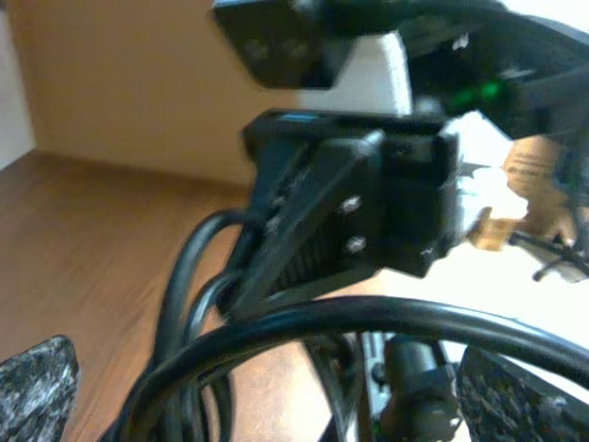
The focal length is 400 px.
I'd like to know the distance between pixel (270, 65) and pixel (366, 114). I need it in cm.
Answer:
Close to 4.7cm.
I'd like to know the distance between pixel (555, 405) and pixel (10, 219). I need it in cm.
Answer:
Close to 83.0cm.
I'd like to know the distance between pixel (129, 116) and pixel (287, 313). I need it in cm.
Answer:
Close to 89.2cm.
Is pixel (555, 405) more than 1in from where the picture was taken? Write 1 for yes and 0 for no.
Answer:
1
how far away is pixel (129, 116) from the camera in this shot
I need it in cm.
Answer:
It's 85.8cm away.
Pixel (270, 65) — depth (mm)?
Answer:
Roughly 170mm.
